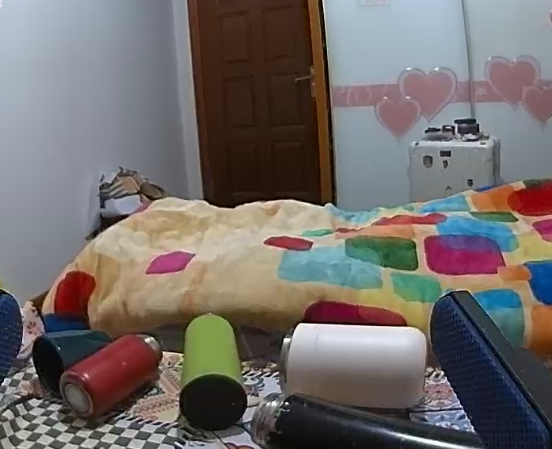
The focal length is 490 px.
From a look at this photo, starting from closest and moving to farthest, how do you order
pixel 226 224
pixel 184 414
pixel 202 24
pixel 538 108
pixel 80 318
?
1. pixel 184 414
2. pixel 80 318
3. pixel 226 224
4. pixel 538 108
5. pixel 202 24

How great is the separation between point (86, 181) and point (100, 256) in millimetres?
1234

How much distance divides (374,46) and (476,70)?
50.3cm

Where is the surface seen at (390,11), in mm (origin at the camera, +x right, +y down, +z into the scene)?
(560, -983, 2119)

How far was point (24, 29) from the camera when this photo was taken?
5.355ft

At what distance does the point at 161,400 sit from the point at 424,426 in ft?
0.945

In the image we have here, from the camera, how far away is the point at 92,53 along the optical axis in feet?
6.917

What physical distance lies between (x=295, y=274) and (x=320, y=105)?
5.297 ft

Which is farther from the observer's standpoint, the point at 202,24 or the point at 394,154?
the point at 202,24

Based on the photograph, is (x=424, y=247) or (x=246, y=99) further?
(x=246, y=99)

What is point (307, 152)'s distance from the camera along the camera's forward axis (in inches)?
118.28

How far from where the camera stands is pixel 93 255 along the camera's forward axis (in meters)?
1.014

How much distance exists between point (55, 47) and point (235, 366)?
184.8 centimetres

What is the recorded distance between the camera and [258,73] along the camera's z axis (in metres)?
2.956

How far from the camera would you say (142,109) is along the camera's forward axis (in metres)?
2.631

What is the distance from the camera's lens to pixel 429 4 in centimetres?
206.0

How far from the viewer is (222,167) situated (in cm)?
319.2

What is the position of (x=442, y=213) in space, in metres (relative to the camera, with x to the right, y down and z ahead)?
(0.392, -0.018, 1.109)

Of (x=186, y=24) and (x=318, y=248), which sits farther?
(x=186, y=24)

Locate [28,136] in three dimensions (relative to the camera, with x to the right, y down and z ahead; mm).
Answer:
(-963, -325, 1714)

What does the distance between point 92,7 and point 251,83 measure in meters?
1.178

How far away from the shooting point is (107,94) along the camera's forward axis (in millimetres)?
2267

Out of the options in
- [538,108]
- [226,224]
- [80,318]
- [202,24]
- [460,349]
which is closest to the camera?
[460,349]
